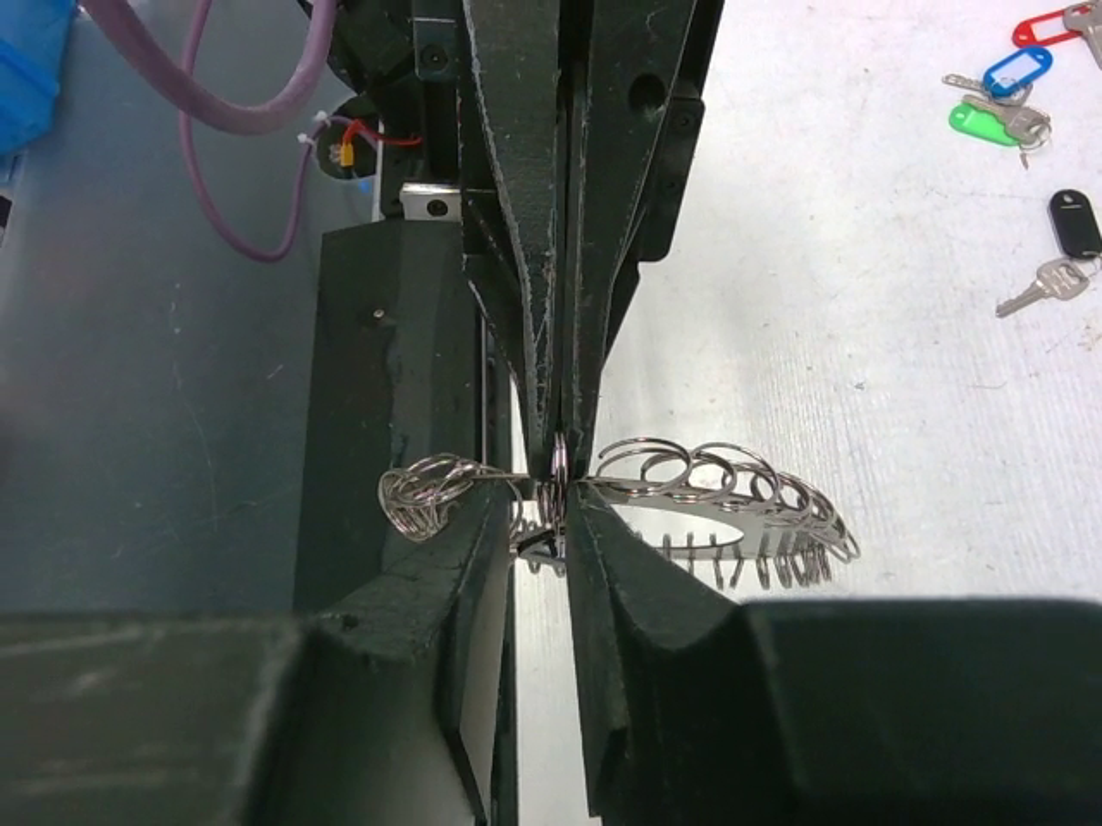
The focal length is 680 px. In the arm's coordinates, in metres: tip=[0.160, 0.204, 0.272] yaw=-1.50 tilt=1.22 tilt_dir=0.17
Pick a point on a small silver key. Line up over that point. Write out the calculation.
Small silver key: pixel (1061, 279)
Going straight down, the gripper lands at: (534, 495)
Error right in the picture ~ 0.249 m
Error up in the picture ~ 0.177 m
Picture right, in the arm's axes = (cos(yaw), sin(yaw)) = (cos(-1.50), sin(-1.50)) = (0.071, -0.997)
Picture up, in the arm's axes = (-sin(yaw), cos(yaw)) = (0.997, 0.071)
Move = error right * picture right + error up * picture up = 0.249 * (0.071, -0.997) + 0.177 * (0.997, 0.071) = (0.194, -0.236) m
New position = tip + move = (0.160, 0.204) + (0.194, -0.236) = (0.354, -0.032) m
Length of the move = sqrt(0.194**2 + (-0.236)**2) = 0.306 m
Already lined up (within 0.02 m)? 0.306 >= 0.02, so no
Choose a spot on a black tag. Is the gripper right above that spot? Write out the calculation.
Black tag: pixel (1070, 207)
Going straight down, the gripper lands at: (534, 495)
Error right in the picture ~ 0.262 m
Error up in the picture ~ 0.223 m
Picture right, in the arm's axes = (cos(yaw), sin(yaw)) = (cos(-1.50), sin(-1.50)) = (0.071, -0.997)
Picture up, in the arm's axes = (-sin(yaw), cos(yaw)) = (0.997, 0.071)
Move = error right * picture right + error up * picture up = 0.262 * (0.071, -0.997) + 0.223 * (0.997, 0.071) = (0.241, -0.245) m
New position = tip + move = (0.160, 0.204) + (0.241, -0.245) = (0.401, -0.041) m
Length of the move = sqrt(0.241**2 + (-0.245)**2) = 0.344 m
Lined up (within 0.02 m)? 0.344 >= 0.02, so no
